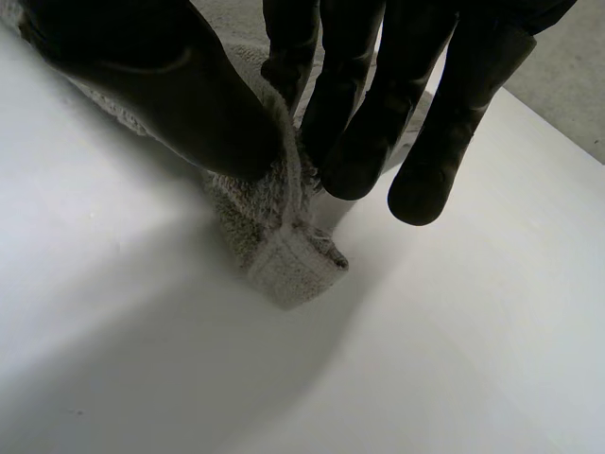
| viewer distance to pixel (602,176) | 528mm |
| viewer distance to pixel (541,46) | 550mm |
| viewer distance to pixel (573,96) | 548mm |
